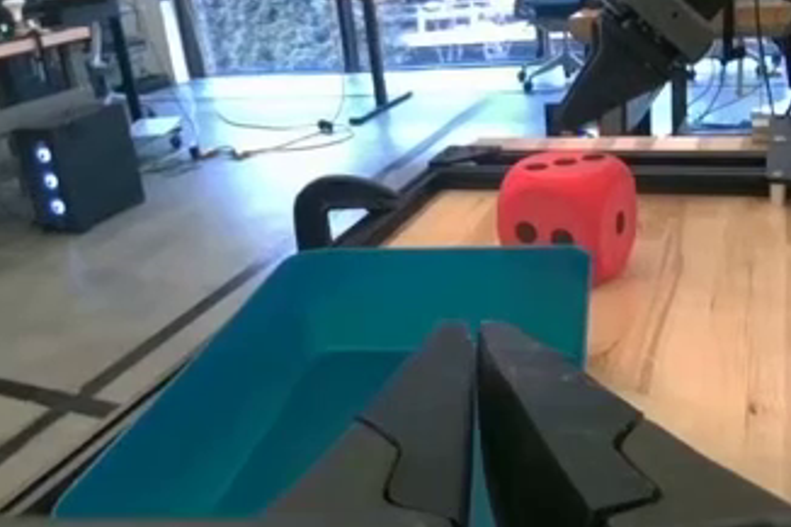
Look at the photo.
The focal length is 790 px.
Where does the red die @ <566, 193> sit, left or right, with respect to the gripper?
right
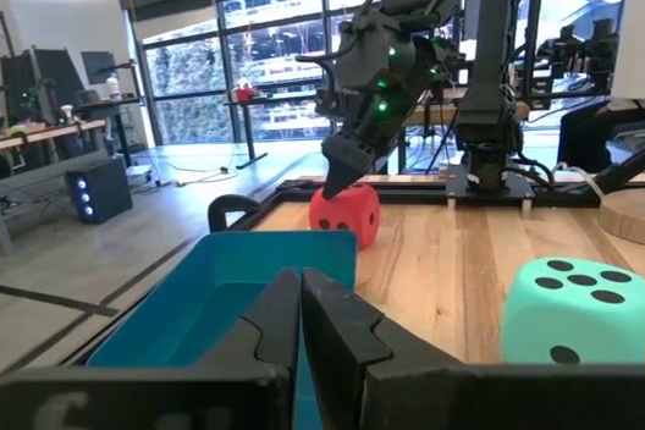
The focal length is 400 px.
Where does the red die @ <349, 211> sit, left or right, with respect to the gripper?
right
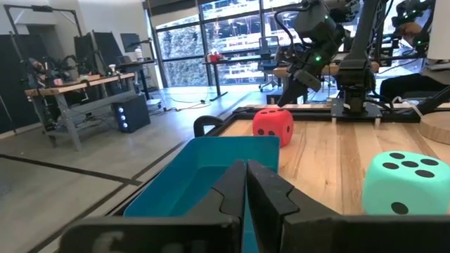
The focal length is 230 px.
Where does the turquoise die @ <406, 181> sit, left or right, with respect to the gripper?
right
